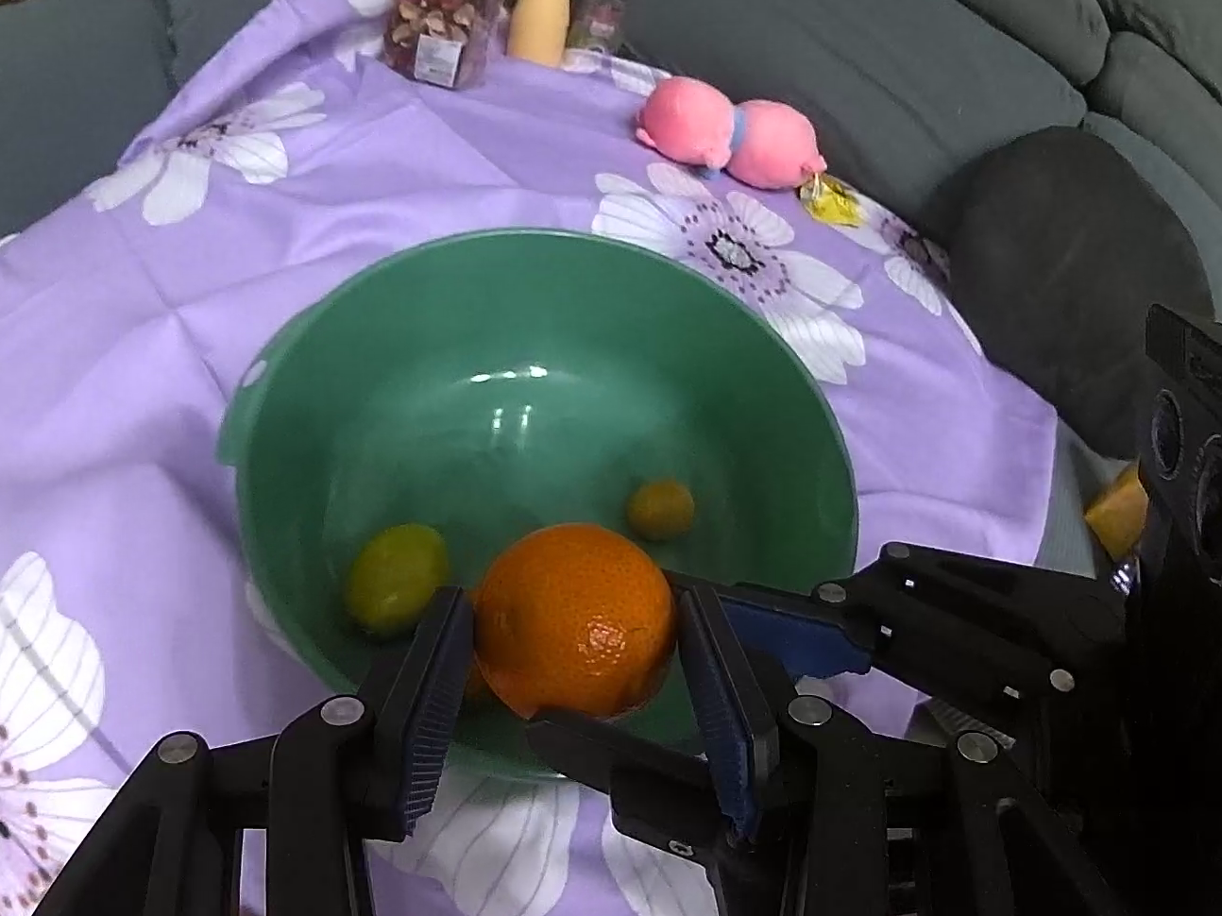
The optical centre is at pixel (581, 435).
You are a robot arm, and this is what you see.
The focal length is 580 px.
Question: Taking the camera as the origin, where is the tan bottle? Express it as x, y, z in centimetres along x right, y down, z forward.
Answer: (-4.4, -49.5, 51.2)

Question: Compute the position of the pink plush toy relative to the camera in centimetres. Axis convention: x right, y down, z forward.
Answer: (12.9, -28.7, 45.4)

